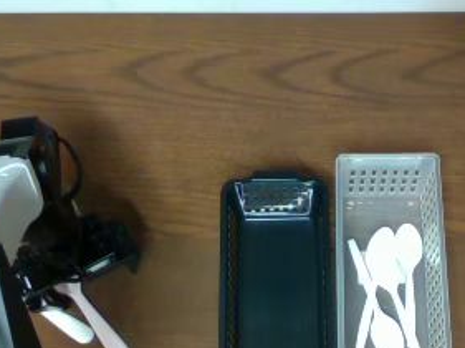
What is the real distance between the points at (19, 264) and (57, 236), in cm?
12.5
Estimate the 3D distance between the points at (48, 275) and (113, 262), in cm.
7.2
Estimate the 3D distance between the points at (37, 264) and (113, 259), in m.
0.086
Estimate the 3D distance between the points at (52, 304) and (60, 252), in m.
0.099
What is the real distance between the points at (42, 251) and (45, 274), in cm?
5.7
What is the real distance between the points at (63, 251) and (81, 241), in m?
0.027
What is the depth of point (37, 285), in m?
0.838
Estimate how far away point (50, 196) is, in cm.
73.7
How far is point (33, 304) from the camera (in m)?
0.860
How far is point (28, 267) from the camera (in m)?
0.849
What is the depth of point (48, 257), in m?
0.806
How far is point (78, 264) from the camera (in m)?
0.836
